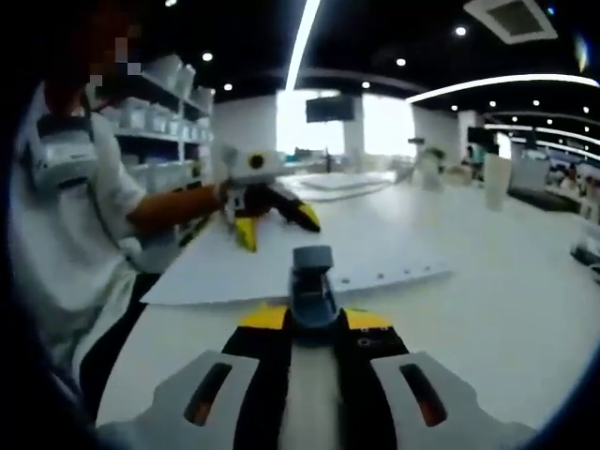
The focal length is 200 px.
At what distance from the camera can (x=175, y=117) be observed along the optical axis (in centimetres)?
163.8

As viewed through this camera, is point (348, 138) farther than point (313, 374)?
Yes

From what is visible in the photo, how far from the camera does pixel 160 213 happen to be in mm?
341

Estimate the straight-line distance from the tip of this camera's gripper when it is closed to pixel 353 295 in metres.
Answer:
0.028

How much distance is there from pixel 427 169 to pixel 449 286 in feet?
1.721

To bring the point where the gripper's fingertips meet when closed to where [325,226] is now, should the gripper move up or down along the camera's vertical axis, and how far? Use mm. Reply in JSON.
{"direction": "up", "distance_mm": 43}

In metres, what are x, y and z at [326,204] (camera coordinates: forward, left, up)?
(0.420, -0.032, 0.029)

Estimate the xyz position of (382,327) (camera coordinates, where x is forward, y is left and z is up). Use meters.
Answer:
(0.077, -0.032, -0.050)

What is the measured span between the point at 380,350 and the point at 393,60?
14.559 ft

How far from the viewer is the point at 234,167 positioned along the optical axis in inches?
11.17

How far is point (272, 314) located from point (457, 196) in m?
0.606

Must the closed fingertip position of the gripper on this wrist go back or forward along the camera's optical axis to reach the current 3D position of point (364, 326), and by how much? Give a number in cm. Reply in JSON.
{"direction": "back", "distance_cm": 4.8}

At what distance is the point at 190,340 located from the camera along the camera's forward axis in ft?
0.315

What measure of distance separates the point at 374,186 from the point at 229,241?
523 mm

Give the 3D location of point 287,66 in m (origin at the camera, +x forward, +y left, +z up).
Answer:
(3.146, 0.490, 3.079)

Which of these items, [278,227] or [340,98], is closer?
[278,227]

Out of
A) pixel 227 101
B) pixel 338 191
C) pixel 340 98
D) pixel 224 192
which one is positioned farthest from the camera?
pixel 227 101

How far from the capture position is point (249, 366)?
0.169 ft

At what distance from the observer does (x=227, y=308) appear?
13.2cm

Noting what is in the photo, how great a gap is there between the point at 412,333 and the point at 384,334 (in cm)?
4.8

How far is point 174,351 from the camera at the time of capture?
84mm

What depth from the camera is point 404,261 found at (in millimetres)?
186

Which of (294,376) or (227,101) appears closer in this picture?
(294,376)

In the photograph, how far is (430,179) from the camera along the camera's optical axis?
53.5 centimetres

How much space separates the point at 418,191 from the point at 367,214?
31.0cm

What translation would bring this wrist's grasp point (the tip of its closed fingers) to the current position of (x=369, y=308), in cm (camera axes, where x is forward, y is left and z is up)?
(0.1, -3.0, -1.0)

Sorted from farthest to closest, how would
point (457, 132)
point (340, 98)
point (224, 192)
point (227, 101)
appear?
point (457, 132) → point (227, 101) → point (340, 98) → point (224, 192)
